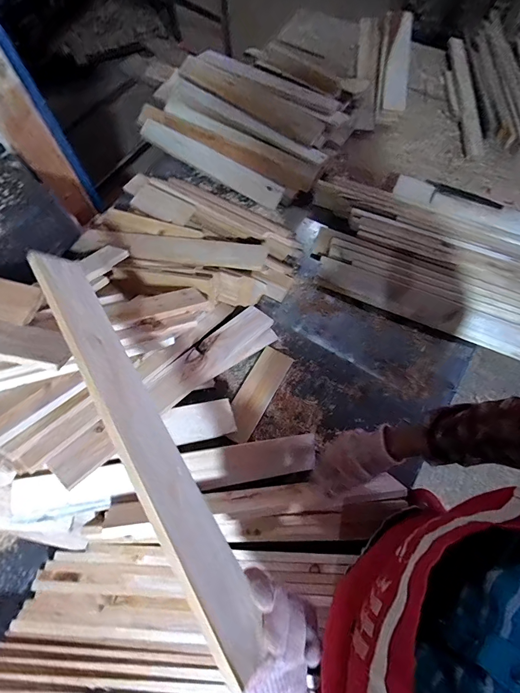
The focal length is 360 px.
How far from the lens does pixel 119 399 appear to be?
42.5 cm

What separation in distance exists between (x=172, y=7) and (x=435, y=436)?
8.971 feet

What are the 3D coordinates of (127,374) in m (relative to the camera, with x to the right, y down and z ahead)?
(-0.172, 0.036, 0.466)

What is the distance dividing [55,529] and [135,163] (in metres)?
1.441

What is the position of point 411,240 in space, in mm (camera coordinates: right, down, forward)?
(352, -248, 837)

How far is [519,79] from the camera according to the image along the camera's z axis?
0.968 metres

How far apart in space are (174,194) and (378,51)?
0.863 m

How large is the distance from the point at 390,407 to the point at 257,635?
1.696 feet

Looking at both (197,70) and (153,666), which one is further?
(197,70)

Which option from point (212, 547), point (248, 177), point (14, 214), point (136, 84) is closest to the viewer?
point (212, 547)

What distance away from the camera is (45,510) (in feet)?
1.802

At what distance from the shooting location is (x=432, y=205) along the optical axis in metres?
0.865

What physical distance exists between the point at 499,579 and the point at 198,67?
1.341 meters

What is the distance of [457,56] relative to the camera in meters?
1.095

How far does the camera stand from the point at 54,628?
567 mm

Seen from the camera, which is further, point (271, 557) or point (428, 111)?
point (428, 111)

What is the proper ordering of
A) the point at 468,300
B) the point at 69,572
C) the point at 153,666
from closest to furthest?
1. the point at 153,666
2. the point at 69,572
3. the point at 468,300

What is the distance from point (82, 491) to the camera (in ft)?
1.869

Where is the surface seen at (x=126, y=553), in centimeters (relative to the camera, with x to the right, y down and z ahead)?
(-22.2, 34.5, 59.8)

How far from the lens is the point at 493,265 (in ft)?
2.609

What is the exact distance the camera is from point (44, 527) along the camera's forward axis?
556 millimetres

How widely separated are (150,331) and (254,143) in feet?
2.156

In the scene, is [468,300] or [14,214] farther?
[468,300]
